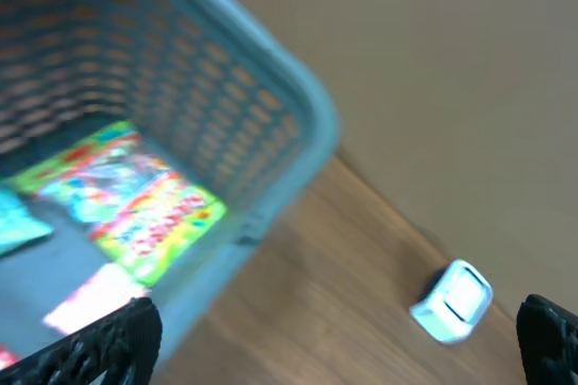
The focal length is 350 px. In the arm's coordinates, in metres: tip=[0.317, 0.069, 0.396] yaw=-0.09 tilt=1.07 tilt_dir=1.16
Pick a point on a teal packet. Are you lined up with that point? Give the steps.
Teal packet: at (14, 231)
Going straight down, the gripper lands at: (163, 374)
Error right in the image ≈ -0.175 m
Error up in the image ≈ 0.120 m
Image right, in the arm's axes = (cos(yaw), sin(yaw)) = (cos(-0.09), sin(-0.09)) = (0.996, -0.090)
Image up, in the arm's axes = (-sin(yaw), cos(yaw)) = (0.090, 0.996)
Move = error right · image right + error up · image up = -0.175 · (0.996, -0.090) + 0.120 · (0.090, 0.996) = (-0.163, 0.135) m
New position = tip + move = (0.317, 0.069) + (-0.163, 0.135) = (0.154, 0.204) m
Distance to move = √((-0.163)² + 0.135²) = 0.212 m
Lined up (within 0.02 m)? 0.212 ≥ 0.02, so no
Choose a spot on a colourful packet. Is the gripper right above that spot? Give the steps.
Colourful packet: at (142, 203)
Going straight down, the gripper lands at: (163, 374)
Error right in the image ≈ -0.073 m
Error up in the image ≈ 0.178 m
Image right, in the arm's axes = (cos(yaw), sin(yaw)) = (cos(-0.09), sin(-0.09)) = (0.996, -0.090)
Image up, in the arm's axes = (-sin(yaw), cos(yaw)) = (0.090, 0.996)
Move = error right · image right + error up · image up = -0.073 · (0.996, -0.090) + 0.178 · (0.090, 0.996) = (-0.057, 0.184) m
New position = tip + move = (0.317, 0.069) + (-0.057, 0.184) = (0.260, 0.253) m
Distance to move = √((-0.057)² + 0.184²) = 0.193 m
Lined up (within 0.02 m)? 0.193 ≥ 0.02, so no
